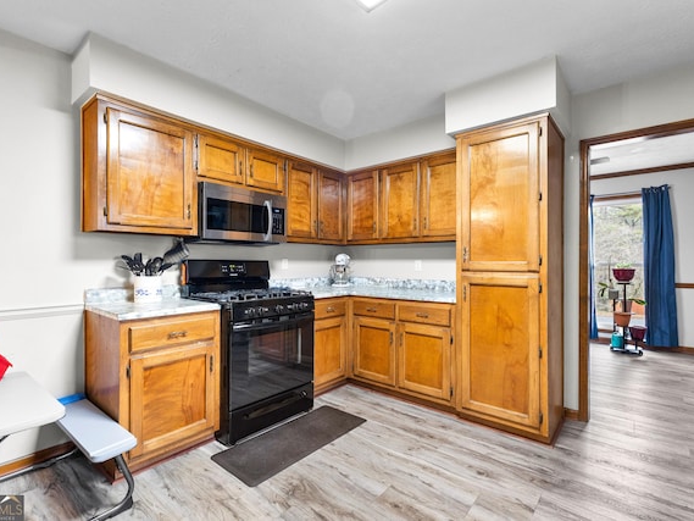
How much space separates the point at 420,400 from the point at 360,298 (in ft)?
3.44

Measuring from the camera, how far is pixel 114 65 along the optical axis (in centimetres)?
219

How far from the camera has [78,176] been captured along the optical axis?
2364mm

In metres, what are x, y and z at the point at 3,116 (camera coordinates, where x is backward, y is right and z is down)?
(-2.08, -2.04, -0.86)

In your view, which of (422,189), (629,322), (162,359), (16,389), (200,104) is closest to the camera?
(16,389)

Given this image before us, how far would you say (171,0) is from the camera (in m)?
1.85

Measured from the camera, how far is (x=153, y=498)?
187cm

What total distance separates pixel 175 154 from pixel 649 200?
6.32 metres

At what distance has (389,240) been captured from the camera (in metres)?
3.70

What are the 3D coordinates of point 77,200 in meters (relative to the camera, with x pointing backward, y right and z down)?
(-2.36, -1.80, -0.40)

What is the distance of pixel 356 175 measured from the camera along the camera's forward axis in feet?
13.2

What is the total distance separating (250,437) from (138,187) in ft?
6.17

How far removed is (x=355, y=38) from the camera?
2215 mm

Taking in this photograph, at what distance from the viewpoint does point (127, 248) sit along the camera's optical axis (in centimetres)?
258

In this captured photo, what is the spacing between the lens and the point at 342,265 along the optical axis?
13.9 ft

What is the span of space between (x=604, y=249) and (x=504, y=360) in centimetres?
464

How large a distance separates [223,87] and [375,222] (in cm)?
188

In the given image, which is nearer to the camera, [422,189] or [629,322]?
[422,189]

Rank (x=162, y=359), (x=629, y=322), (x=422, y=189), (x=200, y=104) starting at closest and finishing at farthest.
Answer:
1. (x=162, y=359)
2. (x=200, y=104)
3. (x=422, y=189)
4. (x=629, y=322)

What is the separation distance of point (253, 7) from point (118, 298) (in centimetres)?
206

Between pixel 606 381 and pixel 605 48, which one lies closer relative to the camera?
pixel 605 48

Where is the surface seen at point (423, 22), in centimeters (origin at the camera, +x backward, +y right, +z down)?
(-207, 44, -136)
